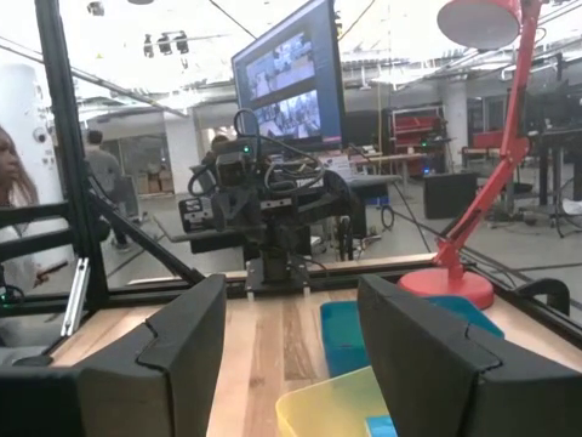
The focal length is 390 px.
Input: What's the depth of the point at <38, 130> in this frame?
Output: Approximately 355.9 cm.
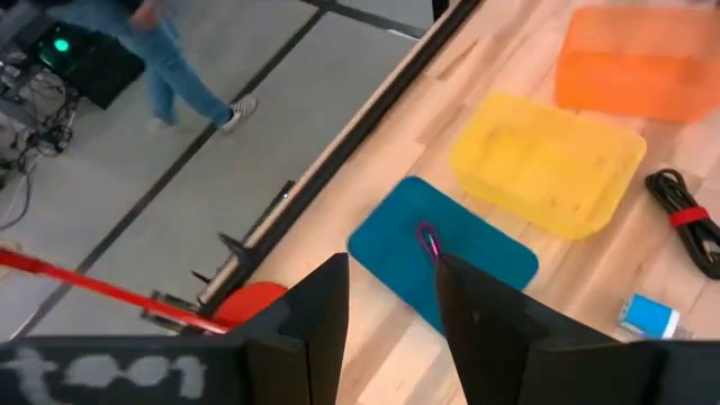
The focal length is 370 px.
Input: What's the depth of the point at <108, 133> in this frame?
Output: Approximately 220.5 cm.
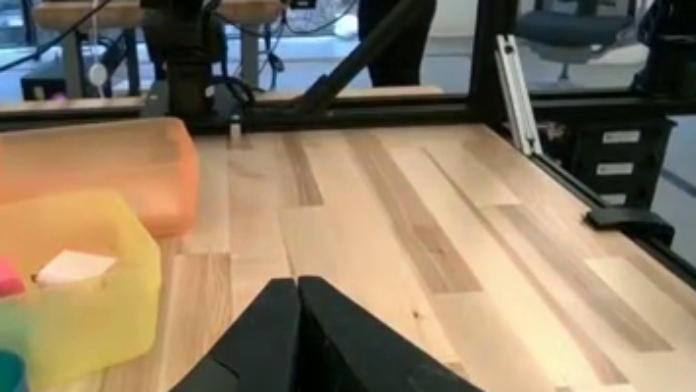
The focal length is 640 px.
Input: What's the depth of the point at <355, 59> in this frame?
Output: Approximately 79.7 cm.
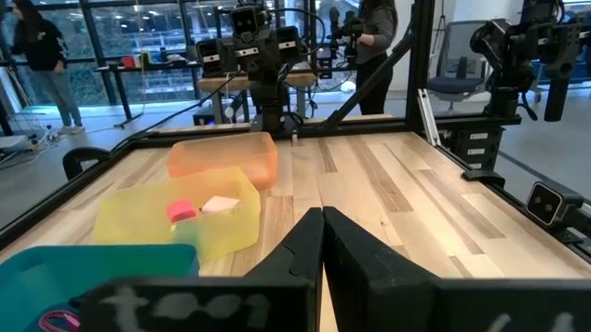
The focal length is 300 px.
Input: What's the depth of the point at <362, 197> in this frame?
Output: Approximately 49.5 cm.
